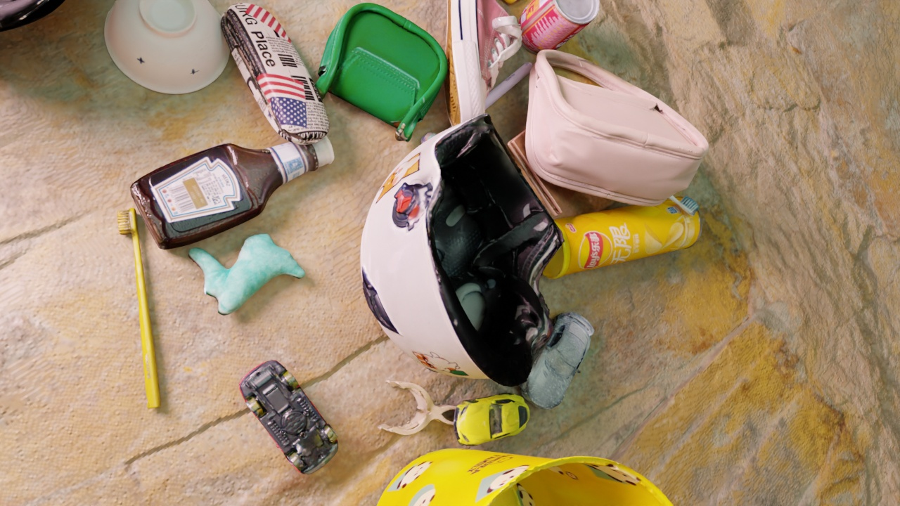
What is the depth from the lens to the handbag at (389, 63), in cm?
70.6
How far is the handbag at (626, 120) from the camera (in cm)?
76.1
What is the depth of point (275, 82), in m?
0.629
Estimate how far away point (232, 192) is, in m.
0.624
